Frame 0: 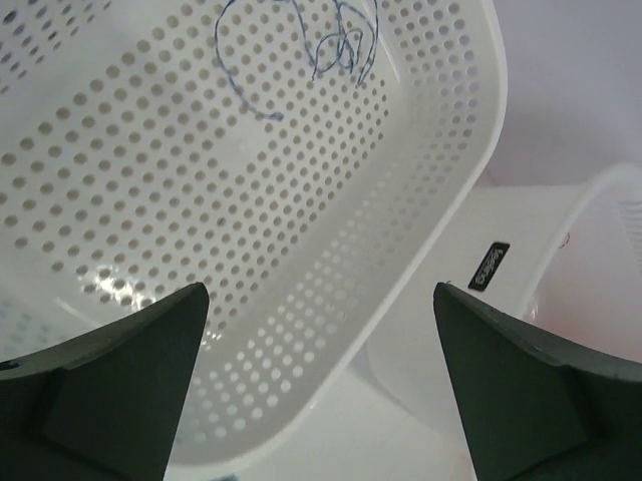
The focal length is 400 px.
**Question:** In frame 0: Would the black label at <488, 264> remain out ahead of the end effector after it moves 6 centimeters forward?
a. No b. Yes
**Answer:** b

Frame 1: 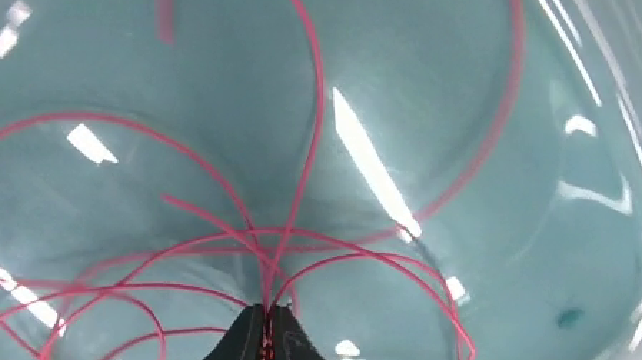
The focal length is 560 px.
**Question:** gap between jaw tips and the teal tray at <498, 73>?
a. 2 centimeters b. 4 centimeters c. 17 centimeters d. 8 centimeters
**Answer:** d

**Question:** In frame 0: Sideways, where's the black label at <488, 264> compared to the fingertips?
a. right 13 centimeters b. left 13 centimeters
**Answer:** a

